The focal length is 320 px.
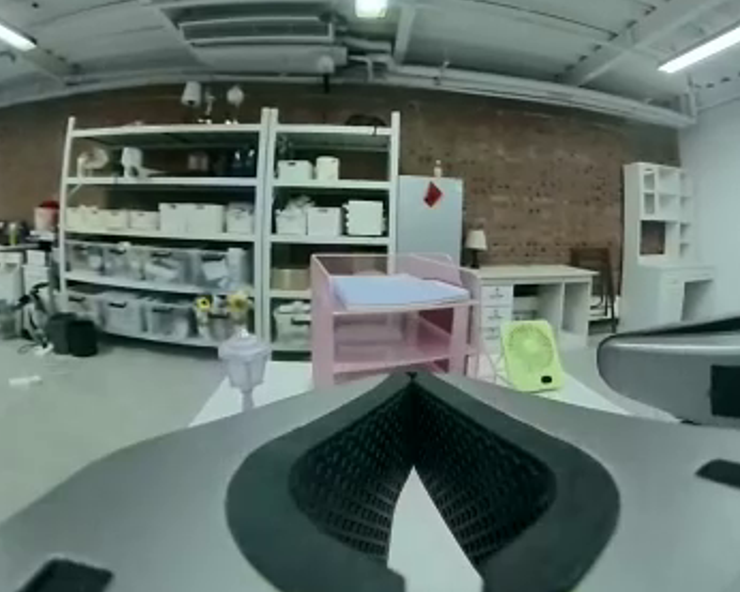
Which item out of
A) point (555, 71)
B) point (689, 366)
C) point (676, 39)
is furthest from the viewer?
point (555, 71)

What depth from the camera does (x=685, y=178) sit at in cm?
265.4

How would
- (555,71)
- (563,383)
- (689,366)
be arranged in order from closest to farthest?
(689,366) → (563,383) → (555,71)

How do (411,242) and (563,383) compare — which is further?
(411,242)

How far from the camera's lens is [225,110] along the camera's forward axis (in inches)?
105.89

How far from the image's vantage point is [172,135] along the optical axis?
7.489ft

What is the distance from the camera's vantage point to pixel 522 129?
2.768 meters

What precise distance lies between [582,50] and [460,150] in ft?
5.264

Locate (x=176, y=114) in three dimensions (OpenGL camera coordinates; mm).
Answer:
(-2024, 1714, -2704)

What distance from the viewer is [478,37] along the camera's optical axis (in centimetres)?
216.0

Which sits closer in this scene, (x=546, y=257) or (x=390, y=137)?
(x=390, y=137)

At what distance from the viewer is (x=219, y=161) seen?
2320 millimetres

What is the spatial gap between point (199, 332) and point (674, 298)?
4403 mm

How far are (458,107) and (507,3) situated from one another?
1141mm

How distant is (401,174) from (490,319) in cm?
157.3

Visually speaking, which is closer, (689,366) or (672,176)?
(689,366)

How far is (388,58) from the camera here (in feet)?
7.450

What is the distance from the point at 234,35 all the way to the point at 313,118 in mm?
1052

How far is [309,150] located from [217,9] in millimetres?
1466

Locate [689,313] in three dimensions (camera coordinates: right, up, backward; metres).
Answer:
(3.754, -0.444, -2.885)

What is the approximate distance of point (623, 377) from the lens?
0.421ft

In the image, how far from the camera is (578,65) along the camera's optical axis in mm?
2312

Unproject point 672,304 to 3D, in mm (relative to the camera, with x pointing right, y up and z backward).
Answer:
(3061, -271, -2566)
